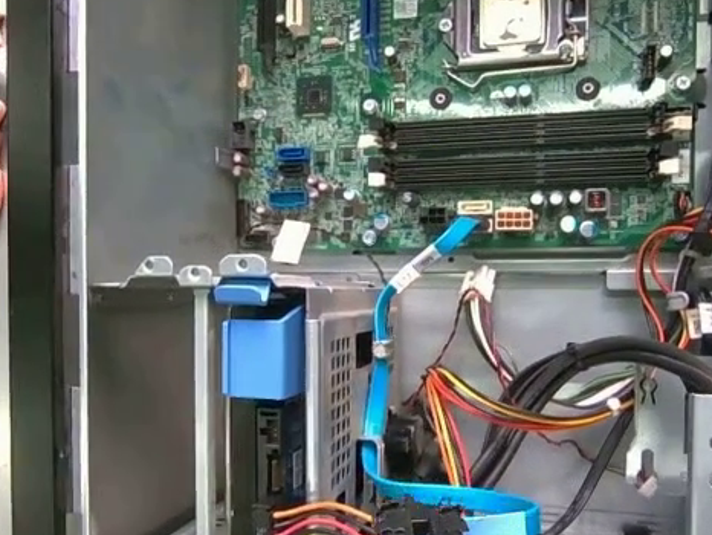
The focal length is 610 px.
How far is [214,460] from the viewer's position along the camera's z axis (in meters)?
0.214

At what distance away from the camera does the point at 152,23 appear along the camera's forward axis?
29.5 cm

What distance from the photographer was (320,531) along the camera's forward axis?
193mm

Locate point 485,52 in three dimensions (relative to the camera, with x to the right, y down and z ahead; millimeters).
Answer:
(67, -111, 318)

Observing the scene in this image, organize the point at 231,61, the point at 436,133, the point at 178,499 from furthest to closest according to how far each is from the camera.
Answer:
the point at 231,61
the point at 436,133
the point at 178,499

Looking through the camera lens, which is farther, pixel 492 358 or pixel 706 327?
pixel 492 358

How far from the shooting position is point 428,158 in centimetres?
32.6

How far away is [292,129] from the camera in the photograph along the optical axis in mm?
354

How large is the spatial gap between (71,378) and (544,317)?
0.229 meters

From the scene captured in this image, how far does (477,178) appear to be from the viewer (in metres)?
0.316

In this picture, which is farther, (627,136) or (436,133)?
(436,133)

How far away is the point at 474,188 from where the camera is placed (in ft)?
1.053

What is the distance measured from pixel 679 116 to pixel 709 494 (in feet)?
0.611

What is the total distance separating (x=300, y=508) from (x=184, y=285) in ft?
0.279

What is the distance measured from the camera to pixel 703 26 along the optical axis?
0.301 m

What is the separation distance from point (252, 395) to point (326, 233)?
0.514 ft

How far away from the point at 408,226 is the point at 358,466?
0.438ft

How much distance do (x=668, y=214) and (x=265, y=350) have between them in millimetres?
214

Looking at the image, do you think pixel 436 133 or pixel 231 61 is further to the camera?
pixel 231 61

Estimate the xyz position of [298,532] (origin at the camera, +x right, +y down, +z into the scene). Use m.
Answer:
(-0.019, 0.087, 0.195)

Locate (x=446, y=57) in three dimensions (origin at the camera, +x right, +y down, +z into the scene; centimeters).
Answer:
(4.9, -11.3, 33.0)

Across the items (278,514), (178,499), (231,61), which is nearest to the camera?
(278,514)

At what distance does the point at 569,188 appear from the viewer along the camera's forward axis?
306mm
